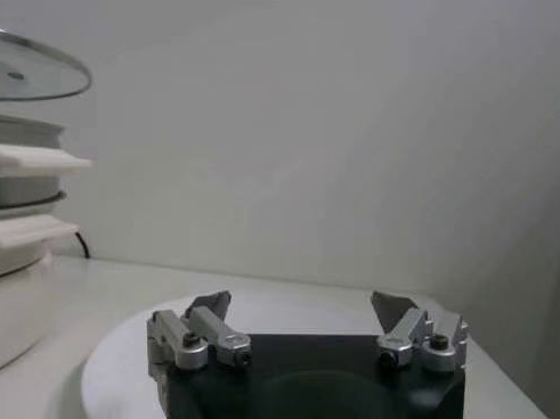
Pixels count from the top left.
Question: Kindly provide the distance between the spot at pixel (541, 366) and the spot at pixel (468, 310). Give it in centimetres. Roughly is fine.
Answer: approximately 17 centimetres

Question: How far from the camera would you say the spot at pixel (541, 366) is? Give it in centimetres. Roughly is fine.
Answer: approximately 65 centimetres

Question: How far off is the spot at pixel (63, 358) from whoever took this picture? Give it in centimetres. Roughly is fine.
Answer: approximately 36 centimetres

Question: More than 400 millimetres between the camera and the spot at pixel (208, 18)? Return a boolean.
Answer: true

